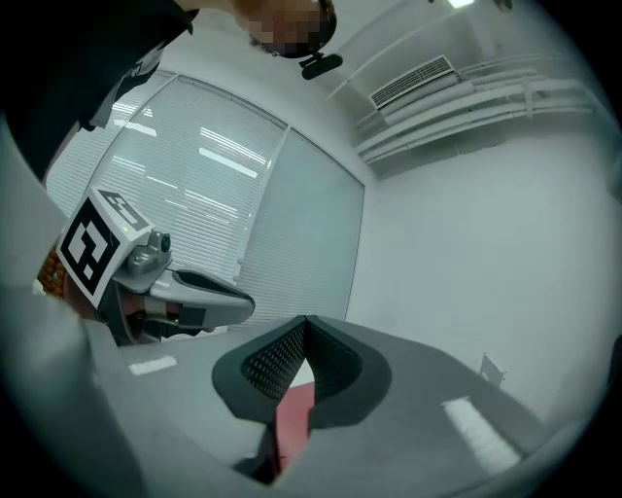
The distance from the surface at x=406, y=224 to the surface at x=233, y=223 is 147.9 cm.
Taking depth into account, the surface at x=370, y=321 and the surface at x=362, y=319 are 8.7 cm apart.
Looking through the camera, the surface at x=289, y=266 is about 96.3 cm away.
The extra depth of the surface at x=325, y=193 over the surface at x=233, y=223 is 39.0 cm.
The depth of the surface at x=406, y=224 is 129.4 cm.
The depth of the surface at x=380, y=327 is 115.8 cm.
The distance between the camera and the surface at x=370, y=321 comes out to 122.7 cm.
